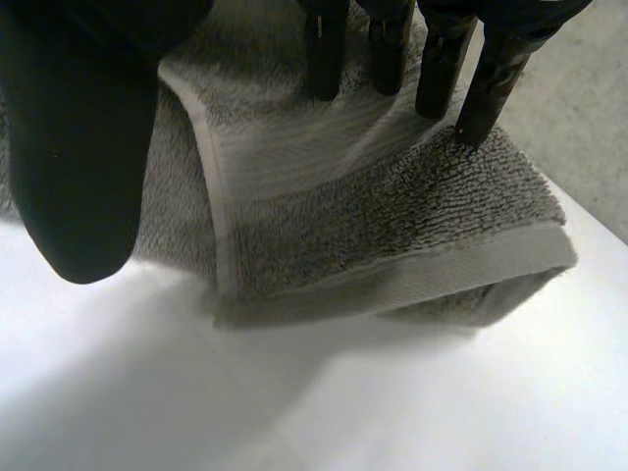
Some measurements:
### The spot at 420,415 is it farther from camera than the spot at 528,355?
(1) No (2) Yes
(1) No

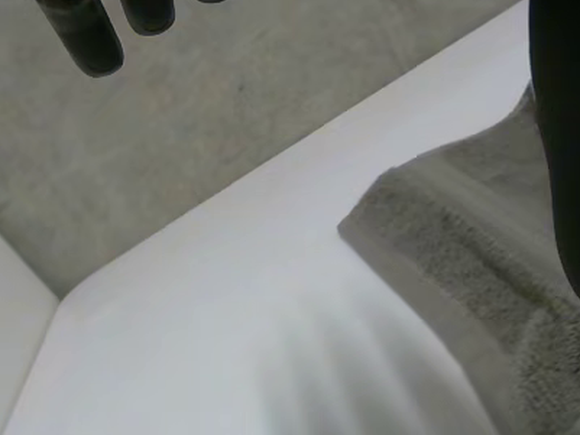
### The spot at 311,380 is it farther from camera than the spot at 152,136?
(1) No (2) Yes
(1) No

